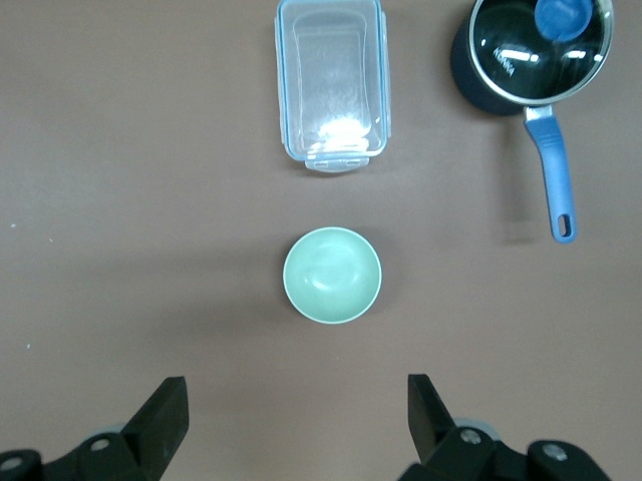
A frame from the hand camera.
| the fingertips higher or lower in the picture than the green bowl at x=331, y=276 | lower |
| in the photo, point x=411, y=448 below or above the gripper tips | below |
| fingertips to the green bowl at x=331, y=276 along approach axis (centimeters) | 40.8 |
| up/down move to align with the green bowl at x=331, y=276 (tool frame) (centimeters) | down 3.8 |
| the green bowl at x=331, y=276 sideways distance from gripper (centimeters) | right 2.6 |
